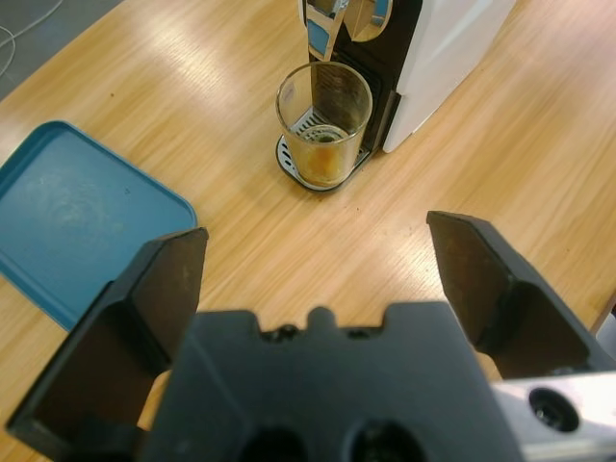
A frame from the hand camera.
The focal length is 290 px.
Quick one: depth of the teal tray at pixel [67, 220]? Reply in plain English.
It's about 0.310m away.
How far does the white coffee machine at pixel [439, 49] lie from the point of view of this shot? Reply in plain English.
Roughly 0.200m.
For this image, determine the depth of the surface at [137, 313]. Reply in plain English.
0.075m, roughly.
